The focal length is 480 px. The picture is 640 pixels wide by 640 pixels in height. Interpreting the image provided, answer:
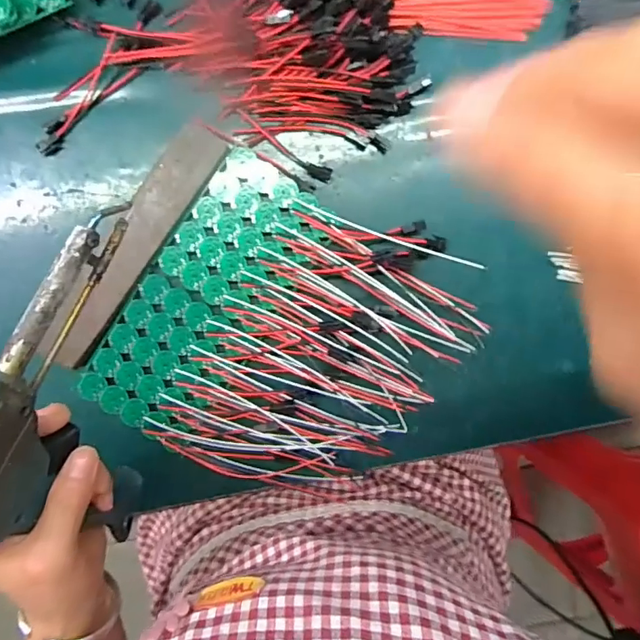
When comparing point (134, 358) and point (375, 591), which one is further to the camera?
point (134, 358)

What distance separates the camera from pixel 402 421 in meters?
0.381

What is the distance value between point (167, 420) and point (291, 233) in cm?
17.1

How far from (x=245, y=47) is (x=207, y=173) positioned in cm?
8.8

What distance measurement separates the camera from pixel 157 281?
35.8 centimetres

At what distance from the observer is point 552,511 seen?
4.122 feet

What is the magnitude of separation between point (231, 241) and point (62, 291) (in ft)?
0.456

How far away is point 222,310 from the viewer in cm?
36.2

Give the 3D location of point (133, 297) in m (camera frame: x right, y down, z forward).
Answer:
(-0.139, -0.017, 0.357)

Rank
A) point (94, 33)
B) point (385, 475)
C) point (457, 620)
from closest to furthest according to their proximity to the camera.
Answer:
point (457, 620), point (94, 33), point (385, 475)

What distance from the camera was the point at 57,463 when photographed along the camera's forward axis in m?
0.263

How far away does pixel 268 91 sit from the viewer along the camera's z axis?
346 millimetres

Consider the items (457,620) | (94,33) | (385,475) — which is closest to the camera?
(457,620)

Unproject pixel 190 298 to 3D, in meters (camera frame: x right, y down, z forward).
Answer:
(-0.097, -0.016, 0.361)

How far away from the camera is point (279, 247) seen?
359 millimetres

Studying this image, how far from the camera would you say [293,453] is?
375mm

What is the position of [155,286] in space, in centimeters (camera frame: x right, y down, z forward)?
(-12.3, -2.5, 35.8)

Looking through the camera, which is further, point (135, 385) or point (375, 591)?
point (135, 385)

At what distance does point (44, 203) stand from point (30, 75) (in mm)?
93

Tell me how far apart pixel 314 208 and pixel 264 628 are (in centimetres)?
26.8

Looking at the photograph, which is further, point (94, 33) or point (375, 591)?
point (94, 33)

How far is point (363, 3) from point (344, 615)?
373mm

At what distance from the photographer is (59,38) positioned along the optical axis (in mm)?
342
